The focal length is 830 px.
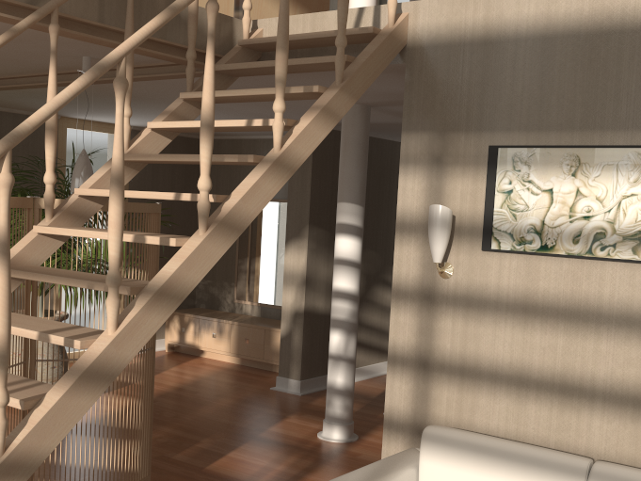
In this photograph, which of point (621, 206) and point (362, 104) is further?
point (362, 104)

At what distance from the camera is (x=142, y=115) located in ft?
24.4

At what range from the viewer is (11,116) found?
24.6 feet

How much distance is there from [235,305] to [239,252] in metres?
0.59

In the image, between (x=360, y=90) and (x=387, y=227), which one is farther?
(x=387, y=227)

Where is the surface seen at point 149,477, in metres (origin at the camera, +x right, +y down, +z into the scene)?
(-0.94, 1.30, 4.52)

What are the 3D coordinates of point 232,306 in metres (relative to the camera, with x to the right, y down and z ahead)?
(-0.99, 0.74, 9.28)

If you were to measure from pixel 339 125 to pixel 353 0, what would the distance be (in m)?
1.72

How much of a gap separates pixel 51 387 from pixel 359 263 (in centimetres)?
341

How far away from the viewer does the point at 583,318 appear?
367 cm

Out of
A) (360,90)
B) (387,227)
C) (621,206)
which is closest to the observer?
(621,206)

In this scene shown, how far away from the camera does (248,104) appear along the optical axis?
246 inches

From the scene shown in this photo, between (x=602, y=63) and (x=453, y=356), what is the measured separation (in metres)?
1.49

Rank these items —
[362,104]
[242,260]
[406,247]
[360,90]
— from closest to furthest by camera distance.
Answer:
[360,90], [406,247], [362,104], [242,260]

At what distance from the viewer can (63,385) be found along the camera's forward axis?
2639mm

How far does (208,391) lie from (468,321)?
3.85 metres

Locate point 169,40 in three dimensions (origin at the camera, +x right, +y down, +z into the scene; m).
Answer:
(-0.78, -1.03, 4.33)

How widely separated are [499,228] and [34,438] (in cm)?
228

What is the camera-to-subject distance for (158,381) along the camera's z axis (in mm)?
7576

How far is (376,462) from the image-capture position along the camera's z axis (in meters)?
3.59

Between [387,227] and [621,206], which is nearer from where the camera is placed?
[621,206]

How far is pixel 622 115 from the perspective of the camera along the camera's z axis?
3.58 metres

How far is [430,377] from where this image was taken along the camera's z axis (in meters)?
4.10
